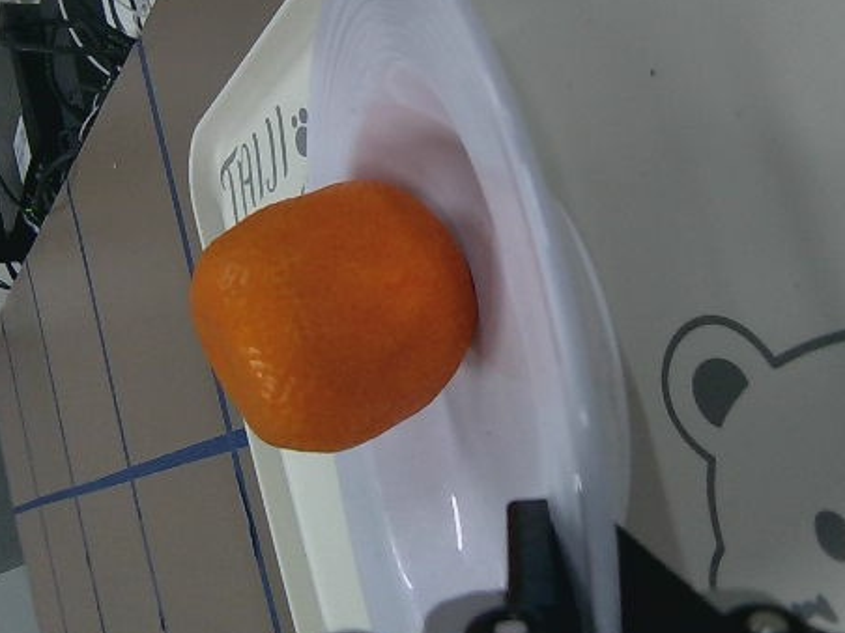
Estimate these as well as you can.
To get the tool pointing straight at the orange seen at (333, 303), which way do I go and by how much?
left by 0.053 m / up by 0.040 m
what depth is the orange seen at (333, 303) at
0.204 m
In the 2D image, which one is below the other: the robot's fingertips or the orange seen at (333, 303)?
the robot's fingertips
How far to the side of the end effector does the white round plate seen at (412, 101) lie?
left by 0.036 m
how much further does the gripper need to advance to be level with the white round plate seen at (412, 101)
0.071 m
